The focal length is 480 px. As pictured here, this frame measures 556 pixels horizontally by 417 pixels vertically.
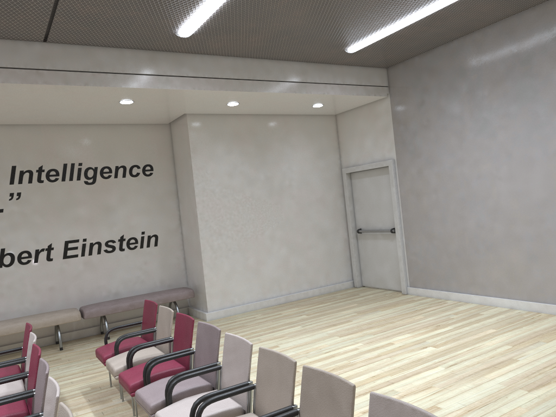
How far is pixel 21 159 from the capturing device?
757 cm

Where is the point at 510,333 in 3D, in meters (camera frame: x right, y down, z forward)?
(2.76, 1.48, 5.73)

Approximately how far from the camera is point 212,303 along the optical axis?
8.21 m

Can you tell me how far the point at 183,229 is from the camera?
8800 millimetres

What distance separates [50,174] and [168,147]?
2.05 m

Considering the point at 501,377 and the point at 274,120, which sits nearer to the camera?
the point at 501,377

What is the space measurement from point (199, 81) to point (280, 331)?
3.71m

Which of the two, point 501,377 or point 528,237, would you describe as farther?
point 528,237

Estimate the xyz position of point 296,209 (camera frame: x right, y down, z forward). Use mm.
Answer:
(357, 17, 9181)

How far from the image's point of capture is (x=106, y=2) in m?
4.80

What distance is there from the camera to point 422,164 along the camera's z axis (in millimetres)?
7982

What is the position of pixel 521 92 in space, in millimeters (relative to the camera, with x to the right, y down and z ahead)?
(3251, -1561, 6428)

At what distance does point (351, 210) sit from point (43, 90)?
233 inches

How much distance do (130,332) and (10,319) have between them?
5.79ft

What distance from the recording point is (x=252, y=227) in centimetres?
868

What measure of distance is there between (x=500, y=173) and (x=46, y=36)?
613 centimetres

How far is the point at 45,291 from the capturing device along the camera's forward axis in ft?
25.1

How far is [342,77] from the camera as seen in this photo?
7937mm

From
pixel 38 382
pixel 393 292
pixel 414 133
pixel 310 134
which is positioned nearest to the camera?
pixel 38 382

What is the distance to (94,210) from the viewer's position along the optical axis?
810cm

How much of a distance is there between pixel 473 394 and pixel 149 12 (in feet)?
16.1

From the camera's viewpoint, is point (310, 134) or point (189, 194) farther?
point (310, 134)

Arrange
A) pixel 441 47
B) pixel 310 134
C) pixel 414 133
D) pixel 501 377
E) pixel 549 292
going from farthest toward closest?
1. pixel 310 134
2. pixel 414 133
3. pixel 441 47
4. pixel 549 292
5. pixel 501 377
